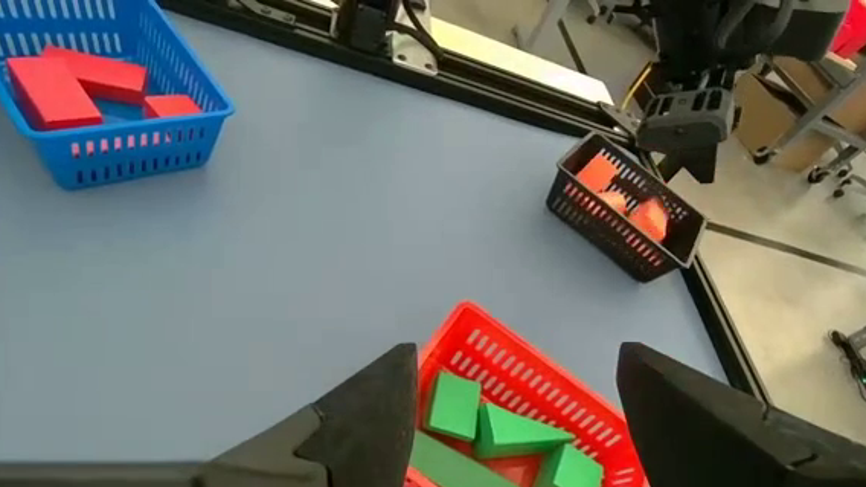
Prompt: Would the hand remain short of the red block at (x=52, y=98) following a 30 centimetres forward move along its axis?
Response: no

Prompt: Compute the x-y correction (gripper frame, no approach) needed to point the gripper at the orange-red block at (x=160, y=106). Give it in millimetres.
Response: left by 220 millimetres, then up by 48 millimetres

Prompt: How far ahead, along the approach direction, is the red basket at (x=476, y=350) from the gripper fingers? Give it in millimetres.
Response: approx. 186 millimetres

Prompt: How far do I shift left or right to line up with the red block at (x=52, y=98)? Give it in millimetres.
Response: left by 263 millimetres

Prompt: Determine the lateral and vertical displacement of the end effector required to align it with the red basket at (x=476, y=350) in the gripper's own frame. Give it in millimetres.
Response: left by 6 millimetres, then down by 100 millimetres

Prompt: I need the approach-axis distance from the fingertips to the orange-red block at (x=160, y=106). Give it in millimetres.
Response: approx. 255 millimetres

